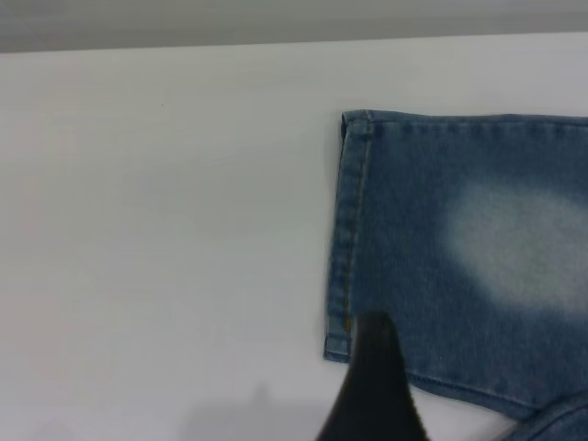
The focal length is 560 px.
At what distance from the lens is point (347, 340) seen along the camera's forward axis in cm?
38.0

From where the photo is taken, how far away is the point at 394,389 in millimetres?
94

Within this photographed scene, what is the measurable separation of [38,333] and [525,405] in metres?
0.323

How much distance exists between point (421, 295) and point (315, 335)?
7.8 cm

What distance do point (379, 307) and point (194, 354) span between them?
13.0 centimetres

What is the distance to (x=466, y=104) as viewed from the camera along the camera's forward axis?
46.7cm

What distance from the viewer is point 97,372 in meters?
0.371

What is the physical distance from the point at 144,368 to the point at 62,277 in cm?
8.8

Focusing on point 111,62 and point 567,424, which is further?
point 111,62

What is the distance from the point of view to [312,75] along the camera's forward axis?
1.542ft

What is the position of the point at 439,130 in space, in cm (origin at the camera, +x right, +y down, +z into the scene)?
(10.9, -7.5, 44.0)

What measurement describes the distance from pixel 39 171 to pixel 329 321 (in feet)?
0.793

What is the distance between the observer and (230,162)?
0.435 m

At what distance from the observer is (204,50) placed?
1.552ft

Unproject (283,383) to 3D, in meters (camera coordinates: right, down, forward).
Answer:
(-0.011, 0.104, 0.374)

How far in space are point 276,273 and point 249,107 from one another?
0.143m

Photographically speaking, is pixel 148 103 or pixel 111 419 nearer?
pixel 111 419

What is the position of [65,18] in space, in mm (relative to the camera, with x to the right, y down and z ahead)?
(-200, -178, 486)

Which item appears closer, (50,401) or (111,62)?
(50,401)

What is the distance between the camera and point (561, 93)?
47.7 cm

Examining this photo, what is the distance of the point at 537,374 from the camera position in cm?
37.3
